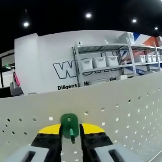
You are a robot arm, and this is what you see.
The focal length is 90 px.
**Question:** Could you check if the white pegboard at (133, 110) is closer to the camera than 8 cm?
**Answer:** no

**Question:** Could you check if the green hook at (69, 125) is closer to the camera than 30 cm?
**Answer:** yes

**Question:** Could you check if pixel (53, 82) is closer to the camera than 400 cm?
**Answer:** yes

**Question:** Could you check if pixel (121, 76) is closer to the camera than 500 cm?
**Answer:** yes

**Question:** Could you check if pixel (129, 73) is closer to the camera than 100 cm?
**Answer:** no

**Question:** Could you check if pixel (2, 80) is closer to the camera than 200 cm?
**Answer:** no

